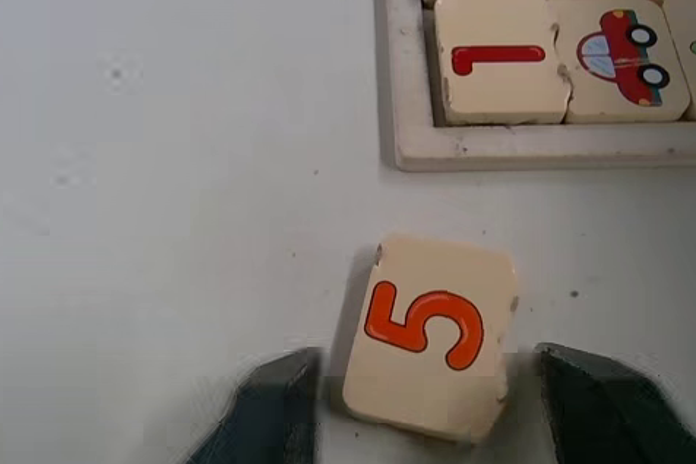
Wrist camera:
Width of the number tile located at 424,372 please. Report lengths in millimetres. 26 mm
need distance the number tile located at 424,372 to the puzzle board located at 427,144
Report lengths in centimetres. 5.0 cm
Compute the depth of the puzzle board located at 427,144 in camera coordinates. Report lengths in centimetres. 12.2 cm
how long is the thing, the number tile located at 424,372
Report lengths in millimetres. 36 mm
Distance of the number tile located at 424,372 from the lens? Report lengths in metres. 0.100 m
